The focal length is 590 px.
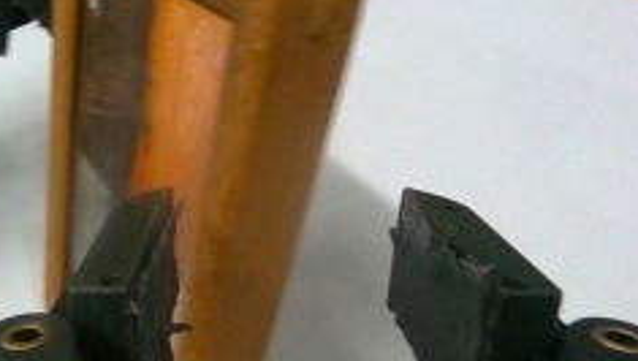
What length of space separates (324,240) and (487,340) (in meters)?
0.193

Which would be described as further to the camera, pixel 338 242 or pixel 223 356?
pixel 338 242

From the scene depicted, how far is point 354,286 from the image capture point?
0.246 meters

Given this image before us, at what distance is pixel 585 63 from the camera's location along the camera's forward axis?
34.3 centimetres

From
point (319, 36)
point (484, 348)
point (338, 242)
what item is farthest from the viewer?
point (338, 242)

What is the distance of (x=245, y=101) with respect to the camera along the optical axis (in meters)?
0.109

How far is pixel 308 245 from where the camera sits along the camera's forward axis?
26.6cm

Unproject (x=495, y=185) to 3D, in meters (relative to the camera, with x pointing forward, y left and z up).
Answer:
(0.281, -0.078, -0.003)

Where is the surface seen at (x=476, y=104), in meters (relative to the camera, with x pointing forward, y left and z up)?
(0.328, -0.080, 0.039)

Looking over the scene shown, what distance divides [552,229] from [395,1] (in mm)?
229

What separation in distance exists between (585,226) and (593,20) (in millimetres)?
171

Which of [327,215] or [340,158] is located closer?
[327,215]

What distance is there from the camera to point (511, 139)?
303 mm

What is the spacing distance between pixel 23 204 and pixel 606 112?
1.007 feet

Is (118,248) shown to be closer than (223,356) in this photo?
Yes

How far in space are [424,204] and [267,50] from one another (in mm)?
38

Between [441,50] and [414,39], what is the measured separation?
0.022 meters

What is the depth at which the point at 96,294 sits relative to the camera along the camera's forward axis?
6.6cm

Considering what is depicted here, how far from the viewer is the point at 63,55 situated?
0.180 meters

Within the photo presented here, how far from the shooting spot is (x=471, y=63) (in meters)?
0.358

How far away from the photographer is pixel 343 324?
0.233 meters

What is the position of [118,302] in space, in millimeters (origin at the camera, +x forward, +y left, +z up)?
(67, 24, -14)

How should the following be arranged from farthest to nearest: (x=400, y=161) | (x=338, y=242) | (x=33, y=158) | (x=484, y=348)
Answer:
1. (x=33, y=158)
2. (x=400, y=161)
3. (x=338, y=242)
4. (x=484, y=348)
